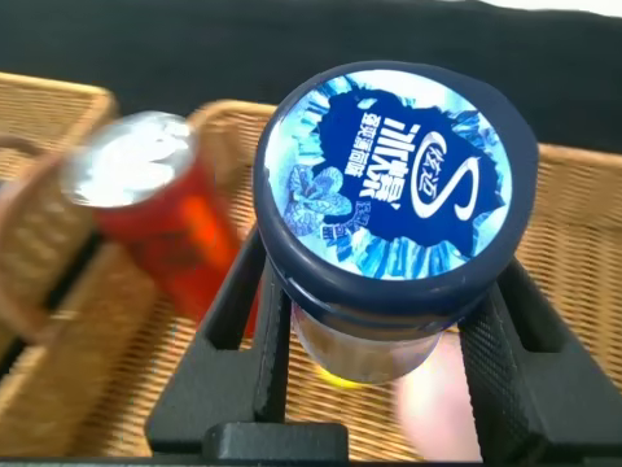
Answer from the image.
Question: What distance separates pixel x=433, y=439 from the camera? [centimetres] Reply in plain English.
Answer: Pixel x=433, y=439 sits 20.3 cm from the camera.

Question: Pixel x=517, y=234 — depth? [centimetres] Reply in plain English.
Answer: The camera sees pixel x=517, y=234 at a depth of 5.9 cm.

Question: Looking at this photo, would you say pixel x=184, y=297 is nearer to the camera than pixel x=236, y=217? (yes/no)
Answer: yes

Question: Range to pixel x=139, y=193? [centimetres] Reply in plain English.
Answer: In camera coordinates, pixel x=139, y=193 has a depth of 18.0 cm.

